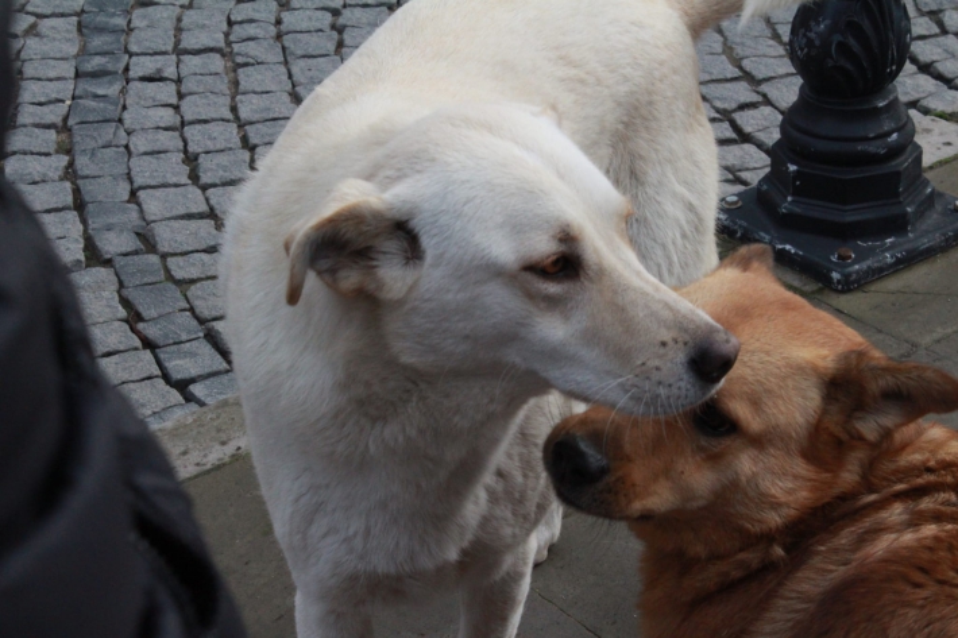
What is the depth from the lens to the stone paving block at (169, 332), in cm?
452.0
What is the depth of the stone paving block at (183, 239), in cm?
508.2
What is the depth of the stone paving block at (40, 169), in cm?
544.9
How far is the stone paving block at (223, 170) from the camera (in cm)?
552.7
